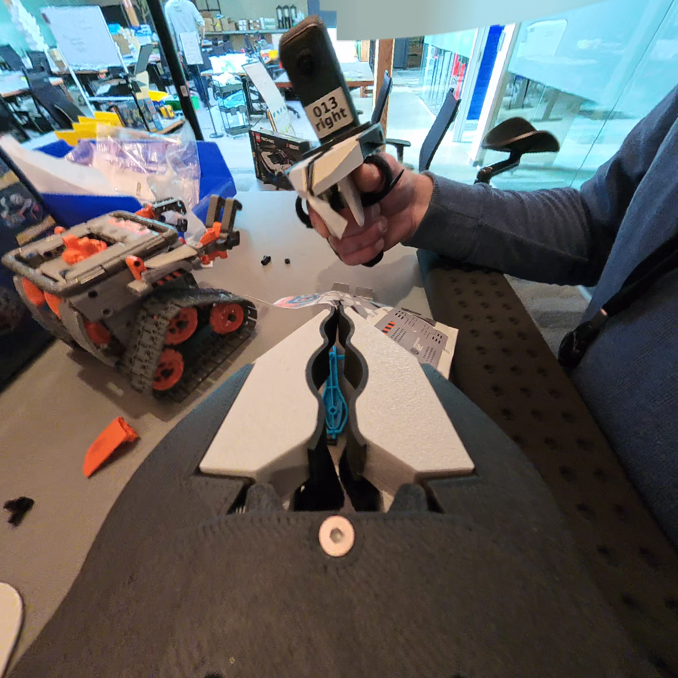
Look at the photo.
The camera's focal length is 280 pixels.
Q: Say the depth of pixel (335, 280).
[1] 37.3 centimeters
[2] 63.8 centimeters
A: 1
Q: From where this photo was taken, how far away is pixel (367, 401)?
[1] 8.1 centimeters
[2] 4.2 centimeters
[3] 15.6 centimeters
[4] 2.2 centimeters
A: 1
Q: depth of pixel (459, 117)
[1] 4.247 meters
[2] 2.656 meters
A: 1
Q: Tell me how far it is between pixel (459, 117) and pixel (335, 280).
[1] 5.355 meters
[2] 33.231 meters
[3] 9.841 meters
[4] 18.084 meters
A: 1
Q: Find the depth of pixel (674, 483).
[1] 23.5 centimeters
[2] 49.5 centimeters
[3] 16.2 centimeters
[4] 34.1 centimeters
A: 3
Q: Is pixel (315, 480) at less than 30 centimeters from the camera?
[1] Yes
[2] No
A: 1
